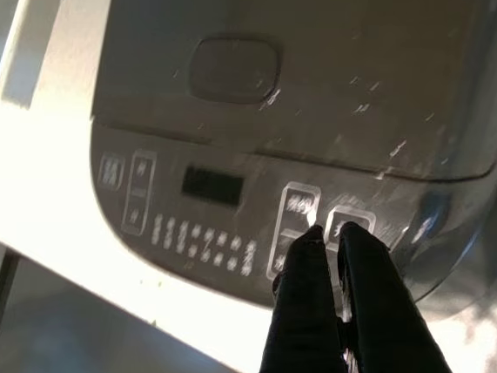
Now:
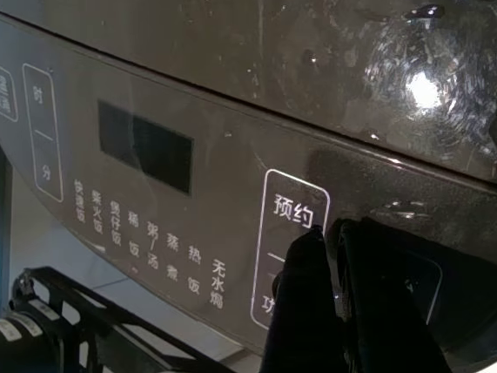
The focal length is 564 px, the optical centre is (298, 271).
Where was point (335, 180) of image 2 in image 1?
[321, 190]
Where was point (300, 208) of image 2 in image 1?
[301, 204]
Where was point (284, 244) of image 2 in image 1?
[291, 229]
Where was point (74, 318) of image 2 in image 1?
out of view
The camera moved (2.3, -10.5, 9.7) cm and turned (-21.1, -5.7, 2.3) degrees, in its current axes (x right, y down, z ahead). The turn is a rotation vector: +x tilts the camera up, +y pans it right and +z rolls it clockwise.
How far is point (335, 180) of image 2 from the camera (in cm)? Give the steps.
In image 1: (321, 190)
Lens distortion: small
Corrected for the turn = (321, 190) rotated by (21.1, 5.7, -2.3) degrees = (377, -50)
Parallax in y = -50 - 180 = -230 px
Pixels from centre = -50 - 271 = -321 px
Depth = (focal length * move down - pixels from centre * move ahead) / parallax = (564 * (-10.5) - (-321) * 9.7) / (-230) = (-5922 - (-3113.7)) / (-230) = -2808.3 / (-230) = 12.2 cm
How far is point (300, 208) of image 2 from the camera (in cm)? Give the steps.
In image 1: (301, 204)
Lens distortion: small
Corrected for the turn = (301, 204) rotated by (21.1, 5.7, -2.3) degrees = (354, -30)
Parallax in y = -30 - 208 = -238 px
Pixels from centre = -30 - 271 = -301 px
Depth = (focal length * move down - pixels from centre * move ahead) / parallax = (564 * (-10.5) - (-301) * 9.7) / (-238) = (-5922 - (-2919.7)) / (-238) = -3002.3 / (-238) = 12.6 cm
